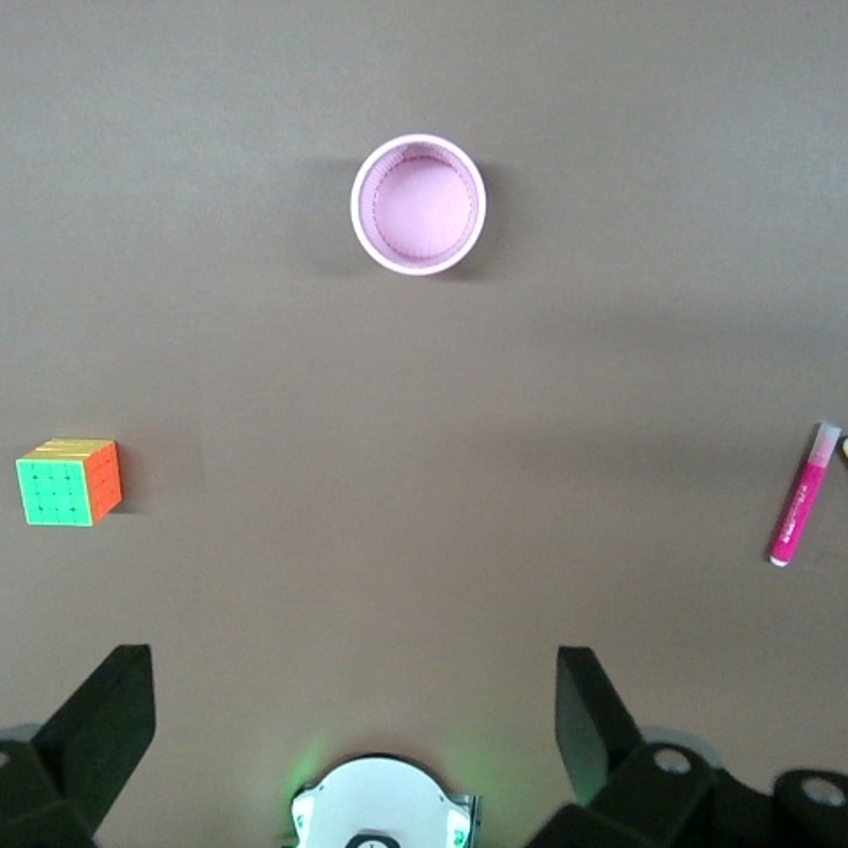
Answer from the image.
[INFO] the light pink cup near (417, 204) offset from the gripper tips along pointing direction: 16 inches
[INFO] the light pink cup near (417, 204) offset above or below gripper aim (wrist camera): Up 8 inches
[INFO] the light pink cup near (417, 204) left-right offset from the gripper axis: Right 1 inch
